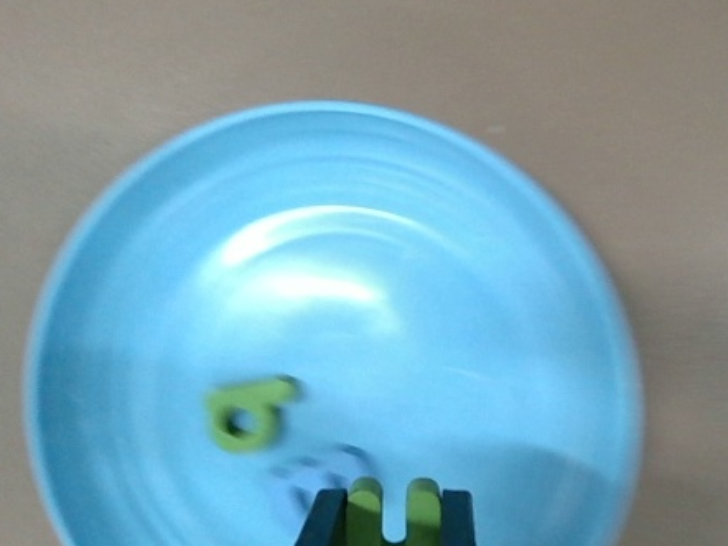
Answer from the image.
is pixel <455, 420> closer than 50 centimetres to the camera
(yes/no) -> yes
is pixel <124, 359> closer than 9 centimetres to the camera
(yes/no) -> no
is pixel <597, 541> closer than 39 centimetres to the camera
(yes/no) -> yes
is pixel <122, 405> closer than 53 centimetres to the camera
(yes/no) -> yes
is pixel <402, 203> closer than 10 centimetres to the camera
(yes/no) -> no
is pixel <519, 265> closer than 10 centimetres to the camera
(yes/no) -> no
